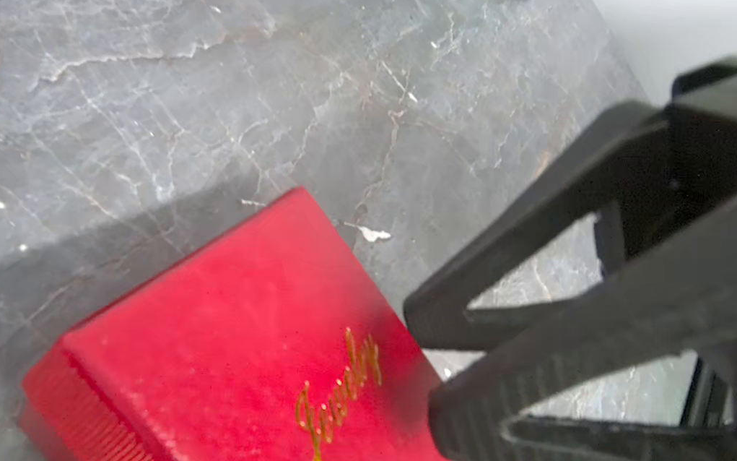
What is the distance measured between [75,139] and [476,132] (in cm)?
20.6

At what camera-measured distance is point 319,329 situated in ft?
0.371

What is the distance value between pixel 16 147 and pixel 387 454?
121mm

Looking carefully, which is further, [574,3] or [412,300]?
[574,3]

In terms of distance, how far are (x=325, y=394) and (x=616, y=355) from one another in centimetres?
5.6

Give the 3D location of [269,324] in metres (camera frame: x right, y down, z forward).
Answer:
(-0.022, 0.019, 0.102)

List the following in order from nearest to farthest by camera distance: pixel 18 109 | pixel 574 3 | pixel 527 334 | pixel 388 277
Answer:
pixel 527 334, pixel 18 109, pixel 388 277, pixel 574 3

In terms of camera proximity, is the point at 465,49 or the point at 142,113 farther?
the point at 465,49

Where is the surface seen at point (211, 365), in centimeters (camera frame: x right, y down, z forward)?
(-3.0, 2.4, 8.6)

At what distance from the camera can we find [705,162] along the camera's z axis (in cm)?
12.6

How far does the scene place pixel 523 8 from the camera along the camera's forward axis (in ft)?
1.273

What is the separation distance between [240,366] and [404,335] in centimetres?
6.0

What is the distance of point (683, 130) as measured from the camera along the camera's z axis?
0.130m

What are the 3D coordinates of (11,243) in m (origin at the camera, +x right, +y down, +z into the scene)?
(-0.090, 0.003, 0.111)

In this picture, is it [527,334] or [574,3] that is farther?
[574,3]

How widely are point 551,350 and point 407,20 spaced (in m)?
0.220

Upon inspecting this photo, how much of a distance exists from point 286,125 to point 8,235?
0.345 feet

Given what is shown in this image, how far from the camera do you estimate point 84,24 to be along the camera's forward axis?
0.149 meters

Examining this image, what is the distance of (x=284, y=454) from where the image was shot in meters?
0.087

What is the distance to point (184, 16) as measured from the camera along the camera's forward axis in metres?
0.176

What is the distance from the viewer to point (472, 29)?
0.323 metres

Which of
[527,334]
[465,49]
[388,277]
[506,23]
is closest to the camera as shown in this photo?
[527,334]

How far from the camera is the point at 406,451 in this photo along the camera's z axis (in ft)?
0.375
